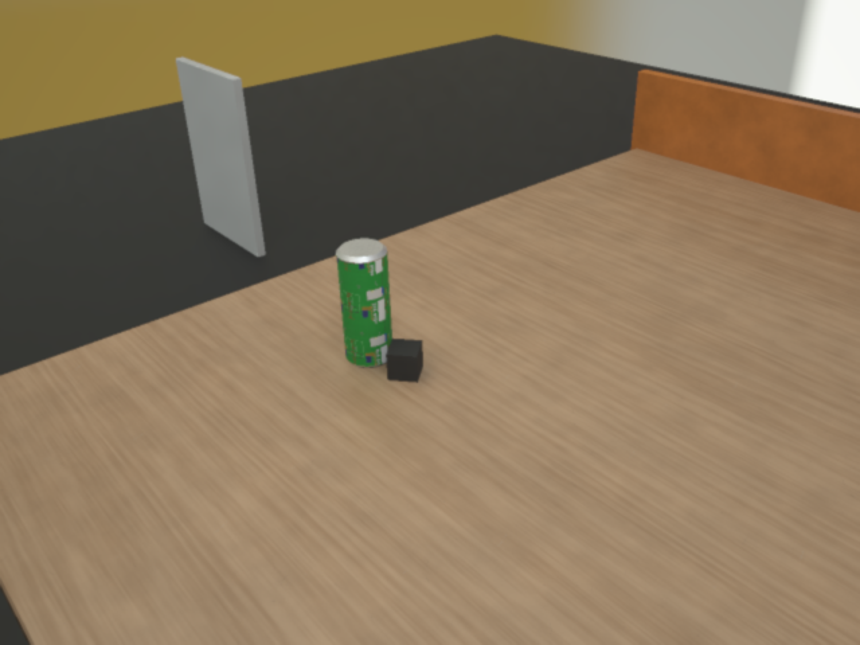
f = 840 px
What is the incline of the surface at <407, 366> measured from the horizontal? 90°
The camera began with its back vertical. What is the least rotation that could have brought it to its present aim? 30°
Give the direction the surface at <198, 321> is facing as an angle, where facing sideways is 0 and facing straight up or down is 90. 90°
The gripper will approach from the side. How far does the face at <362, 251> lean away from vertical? 88°
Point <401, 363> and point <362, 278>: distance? 9.9 cm
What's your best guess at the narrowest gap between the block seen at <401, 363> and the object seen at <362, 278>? 0.4 cm
